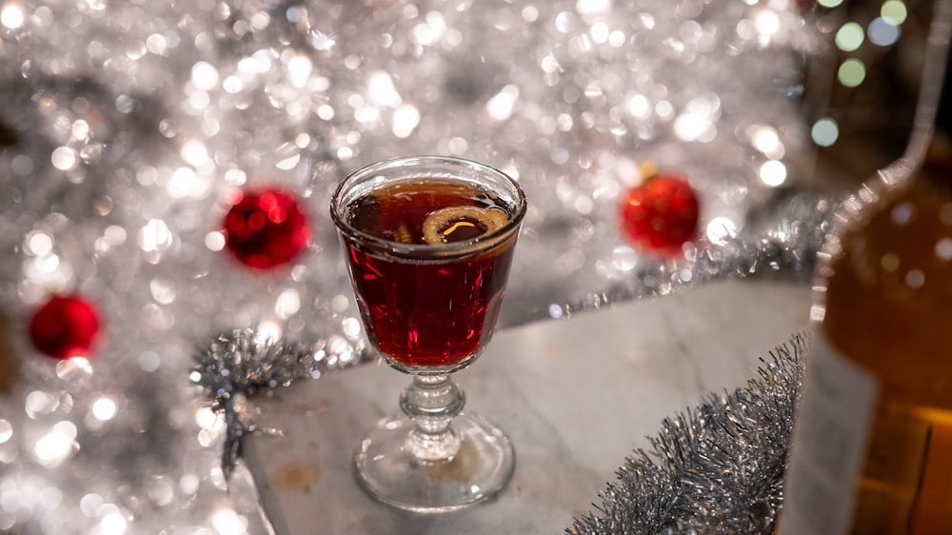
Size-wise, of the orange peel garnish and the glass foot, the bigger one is the glass foot.
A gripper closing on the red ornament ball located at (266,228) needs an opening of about 54 mm.
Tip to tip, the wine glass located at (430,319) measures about 149 mm.
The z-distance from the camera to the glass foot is 585 mm.
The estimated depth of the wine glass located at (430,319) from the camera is 534 mm.
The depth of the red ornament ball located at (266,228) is 842 mm.
